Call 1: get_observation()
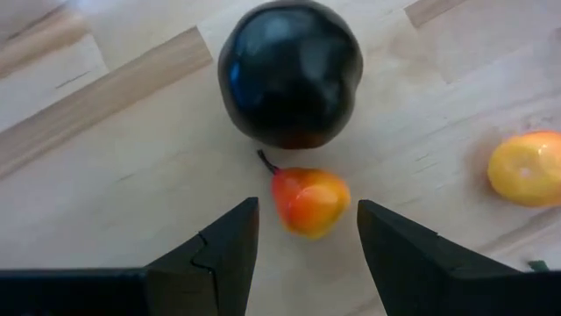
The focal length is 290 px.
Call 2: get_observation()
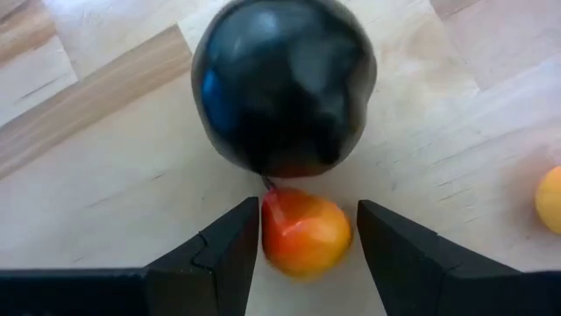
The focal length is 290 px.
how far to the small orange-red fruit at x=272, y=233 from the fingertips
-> 0.8 in
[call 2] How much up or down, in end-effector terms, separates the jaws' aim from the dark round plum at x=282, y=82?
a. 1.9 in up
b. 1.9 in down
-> a. 1.9 in up
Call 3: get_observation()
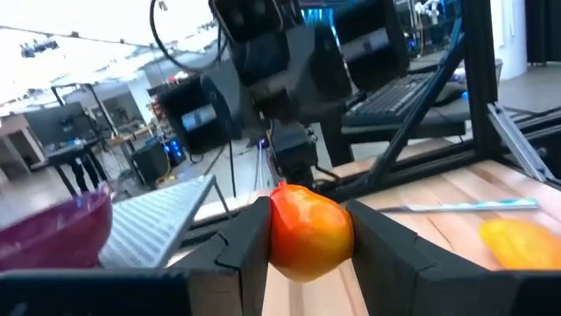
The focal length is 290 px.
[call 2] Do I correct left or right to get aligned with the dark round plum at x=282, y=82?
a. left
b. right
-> a. left
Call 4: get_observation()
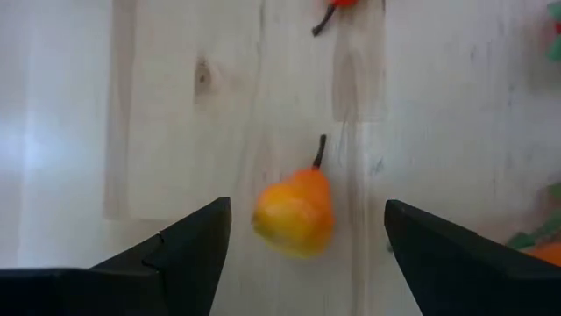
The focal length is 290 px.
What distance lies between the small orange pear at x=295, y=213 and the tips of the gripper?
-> 0.5 in
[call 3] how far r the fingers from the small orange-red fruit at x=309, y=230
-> 0.9 in
